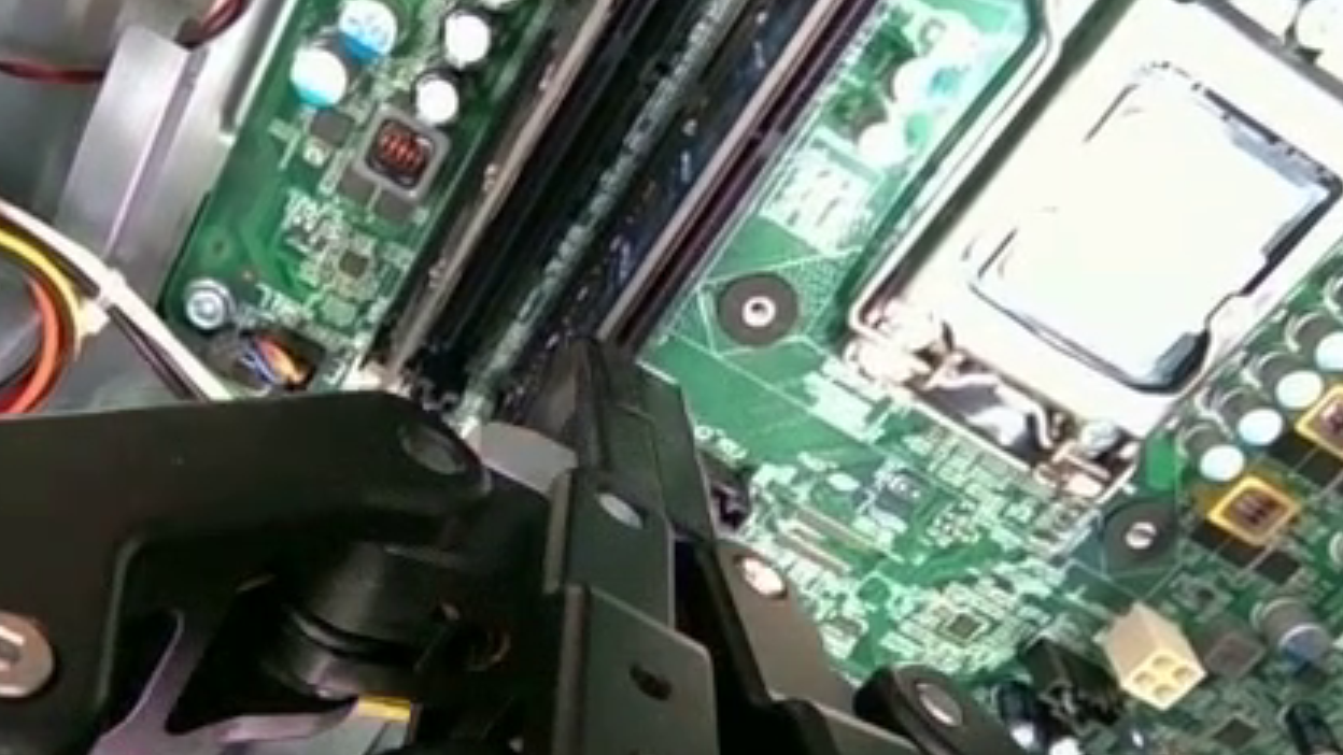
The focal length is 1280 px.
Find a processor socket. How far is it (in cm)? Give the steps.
Pixel: (1163, 169)
Endpoints: (976, 122), (1279, 300)
Apparent size = √((1279 - 976)² + (300 - 122)²) = 351 px
Actual size ≈ 5.1 cm
Depth = focal length · actual size / apparent size = 1280 · 5.1 / 351 = 18.6 cm
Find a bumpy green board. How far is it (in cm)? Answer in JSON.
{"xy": [924, 550], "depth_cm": 21.4}
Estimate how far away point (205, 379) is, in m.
0.198
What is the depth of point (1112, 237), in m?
0.178
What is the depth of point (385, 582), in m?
0.111
